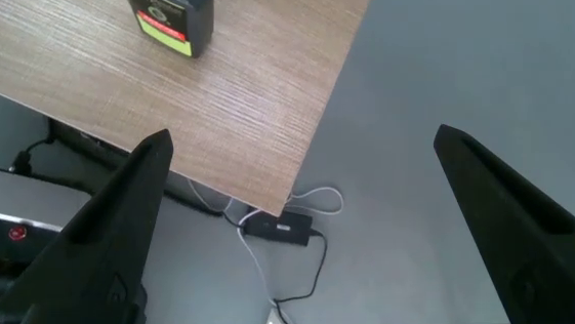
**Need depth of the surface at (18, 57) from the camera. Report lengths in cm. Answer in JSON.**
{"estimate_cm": 28.9}

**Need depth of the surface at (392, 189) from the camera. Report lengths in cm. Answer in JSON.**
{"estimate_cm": 117.3}

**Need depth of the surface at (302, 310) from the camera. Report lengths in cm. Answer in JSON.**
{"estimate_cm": 105.3}

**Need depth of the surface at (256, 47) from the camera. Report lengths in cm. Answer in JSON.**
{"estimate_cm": 34.3}

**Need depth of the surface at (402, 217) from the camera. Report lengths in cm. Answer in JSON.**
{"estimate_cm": 116.9}

